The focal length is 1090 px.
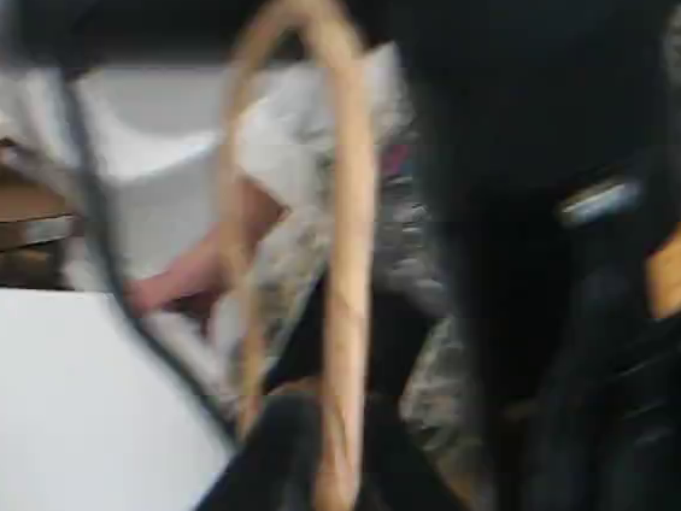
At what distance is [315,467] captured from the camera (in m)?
0.100

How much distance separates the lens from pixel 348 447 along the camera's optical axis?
4.01 inches

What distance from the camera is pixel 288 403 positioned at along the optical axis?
0.372ft

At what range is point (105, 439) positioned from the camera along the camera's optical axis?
83.7 cm

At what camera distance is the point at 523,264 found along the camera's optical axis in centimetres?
22.4

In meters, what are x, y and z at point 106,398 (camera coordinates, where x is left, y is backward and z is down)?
(0.190, -0.895, 0.116)

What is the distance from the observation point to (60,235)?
3.623 m

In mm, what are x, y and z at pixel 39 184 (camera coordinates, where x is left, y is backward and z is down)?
(1037, -3750, -243)

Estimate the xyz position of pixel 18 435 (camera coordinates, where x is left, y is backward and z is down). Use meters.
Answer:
(0.234, -0.803, 0.130)

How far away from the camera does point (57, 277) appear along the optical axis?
357.0 cm

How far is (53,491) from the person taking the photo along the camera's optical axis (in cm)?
75.6

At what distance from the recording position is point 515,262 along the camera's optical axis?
0.224 metres
